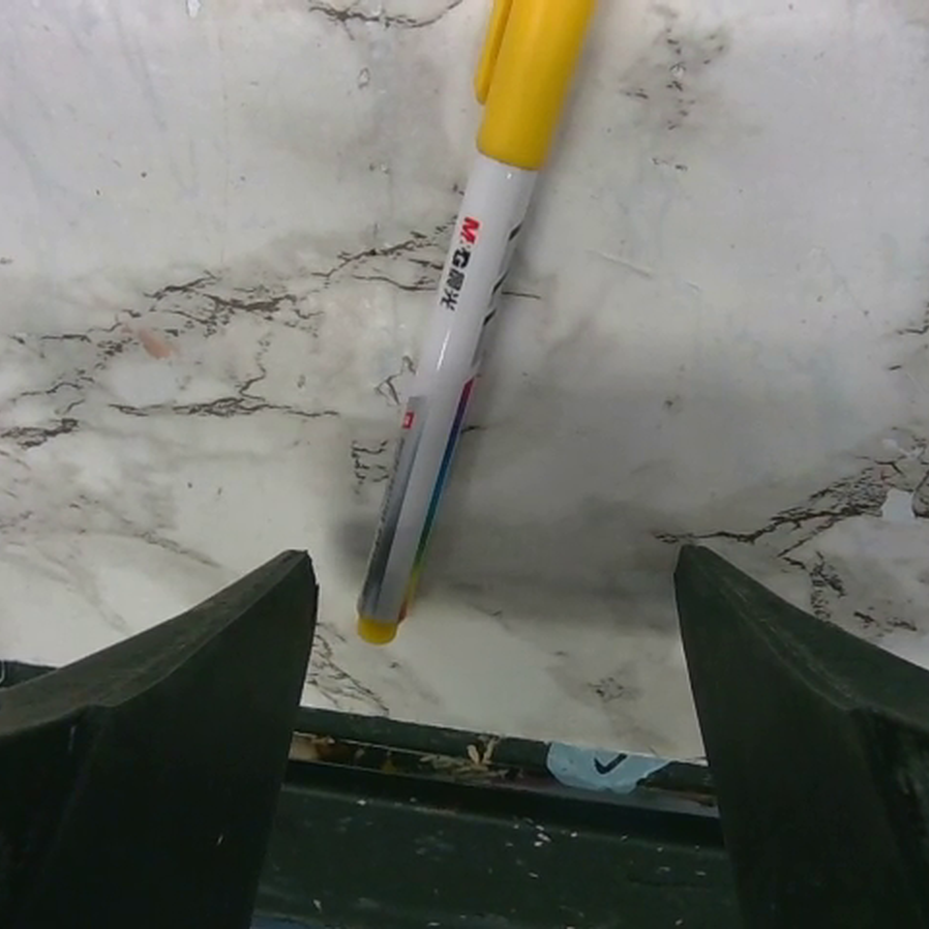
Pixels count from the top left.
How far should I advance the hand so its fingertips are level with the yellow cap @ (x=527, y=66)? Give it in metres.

approx. 0.033m

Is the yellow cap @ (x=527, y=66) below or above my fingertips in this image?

above

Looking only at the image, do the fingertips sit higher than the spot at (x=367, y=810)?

yes

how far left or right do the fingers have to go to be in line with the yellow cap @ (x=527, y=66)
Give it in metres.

0.007m right

